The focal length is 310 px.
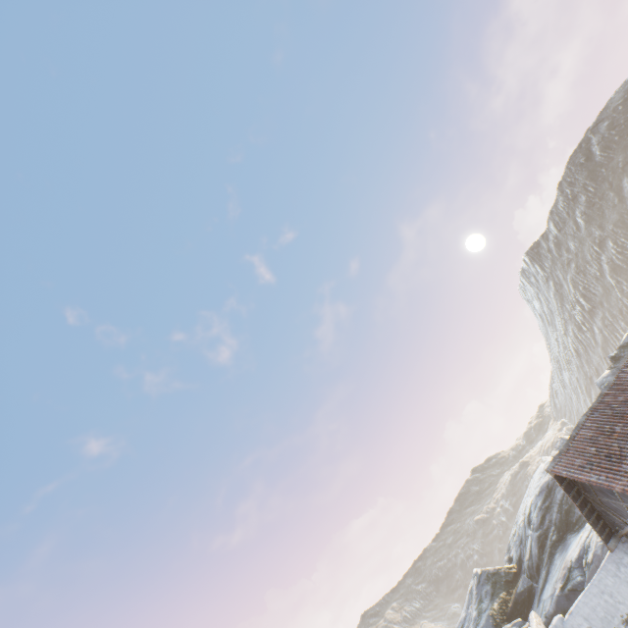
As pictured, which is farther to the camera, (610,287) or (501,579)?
(610,287)

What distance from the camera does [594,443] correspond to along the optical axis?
13.0 metres

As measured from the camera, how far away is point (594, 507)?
530 inches

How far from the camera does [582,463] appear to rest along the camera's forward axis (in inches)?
497

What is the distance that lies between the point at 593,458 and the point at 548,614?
1529 cm

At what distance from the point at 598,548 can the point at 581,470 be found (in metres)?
7.95

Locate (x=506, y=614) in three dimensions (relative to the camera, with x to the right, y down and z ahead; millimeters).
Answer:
(14363, 22404, 23391)

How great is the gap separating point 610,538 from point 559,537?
13937mm

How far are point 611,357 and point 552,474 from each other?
23368 millimetres

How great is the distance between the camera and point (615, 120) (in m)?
79.1

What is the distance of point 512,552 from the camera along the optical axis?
2975 centimetres

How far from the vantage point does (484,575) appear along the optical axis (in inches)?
1041

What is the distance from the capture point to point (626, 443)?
39.7 feet

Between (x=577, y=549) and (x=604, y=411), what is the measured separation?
41.5 feet

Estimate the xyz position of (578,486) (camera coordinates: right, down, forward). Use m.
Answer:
(11.36, 7.40, 13.48)

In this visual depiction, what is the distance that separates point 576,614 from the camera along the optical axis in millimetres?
12859

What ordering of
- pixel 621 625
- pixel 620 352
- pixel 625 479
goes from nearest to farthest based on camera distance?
1. pixel 625 479
2. pixel 621 625
3. pixel 620 352

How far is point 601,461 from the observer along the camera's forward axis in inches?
477

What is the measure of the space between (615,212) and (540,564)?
90684 millimetres

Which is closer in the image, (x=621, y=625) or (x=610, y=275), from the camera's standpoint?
(x=621, y=625)

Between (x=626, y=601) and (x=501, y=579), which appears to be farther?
(x=501, y=579)

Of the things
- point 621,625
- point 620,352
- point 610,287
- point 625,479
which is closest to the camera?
point 625,479

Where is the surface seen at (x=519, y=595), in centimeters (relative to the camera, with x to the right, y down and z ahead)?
(1550, 2119, 2367)
